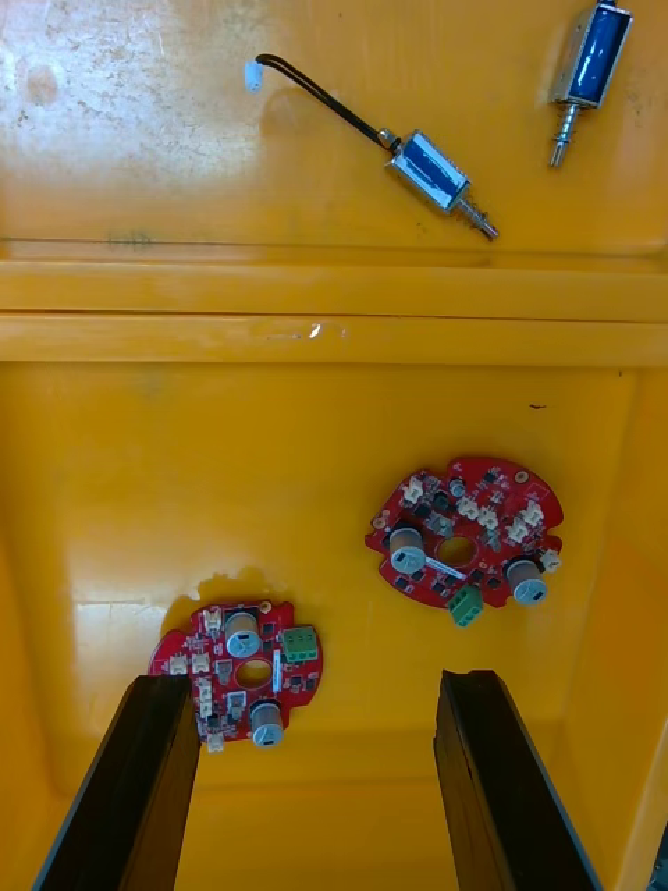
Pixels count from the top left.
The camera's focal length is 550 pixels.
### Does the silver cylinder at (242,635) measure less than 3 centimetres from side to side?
Yep.

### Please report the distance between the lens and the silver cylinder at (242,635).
Around 26.2 centimetres.

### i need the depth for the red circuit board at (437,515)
Around 25.9 centimetres.

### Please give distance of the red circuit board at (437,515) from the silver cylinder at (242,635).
Around 10.9 centimetres.

